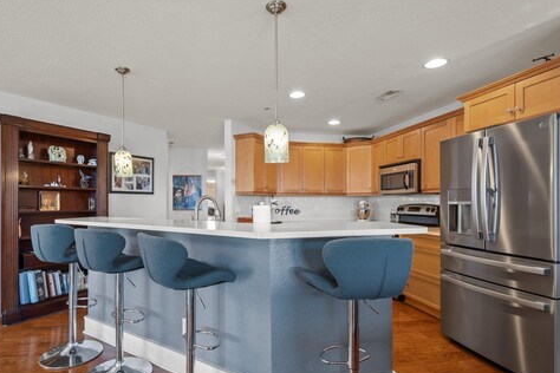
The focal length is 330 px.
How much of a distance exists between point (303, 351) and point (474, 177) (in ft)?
5.96

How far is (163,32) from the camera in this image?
223cm

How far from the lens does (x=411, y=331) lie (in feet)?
10.3

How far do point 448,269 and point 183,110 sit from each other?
10.8ft

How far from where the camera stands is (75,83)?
3063 mm

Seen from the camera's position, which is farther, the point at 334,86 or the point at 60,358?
the point at 334,86

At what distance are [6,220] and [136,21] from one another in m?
2.43

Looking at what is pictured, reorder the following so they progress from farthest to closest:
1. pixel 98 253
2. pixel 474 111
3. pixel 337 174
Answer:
1. pixel 337 174
2. pixel 474 111
3. pixel 98 253

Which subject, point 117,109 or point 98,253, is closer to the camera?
point 98,253

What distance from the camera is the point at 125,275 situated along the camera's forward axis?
101 inches

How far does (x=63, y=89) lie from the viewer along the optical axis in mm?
3213

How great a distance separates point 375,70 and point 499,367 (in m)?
2.51

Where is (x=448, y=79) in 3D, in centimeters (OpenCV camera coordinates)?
(156, -99, 336)

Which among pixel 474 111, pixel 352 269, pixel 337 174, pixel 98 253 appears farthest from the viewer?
pixel 337 174

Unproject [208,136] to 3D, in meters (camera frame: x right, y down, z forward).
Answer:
(-1.26, -0.86, 5.71)

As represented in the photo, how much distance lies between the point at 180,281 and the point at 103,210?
2.79 m

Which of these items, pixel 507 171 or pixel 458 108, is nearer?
pixel 507 171

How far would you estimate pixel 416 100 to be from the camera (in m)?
3.99

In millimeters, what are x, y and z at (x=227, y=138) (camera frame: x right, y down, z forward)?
(-764, -668, 4703)

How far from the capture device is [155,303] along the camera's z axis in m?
2.37

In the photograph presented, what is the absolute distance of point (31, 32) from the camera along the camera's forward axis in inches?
84.2

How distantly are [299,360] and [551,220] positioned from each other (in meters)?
1.74

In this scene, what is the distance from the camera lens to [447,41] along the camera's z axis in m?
2.57
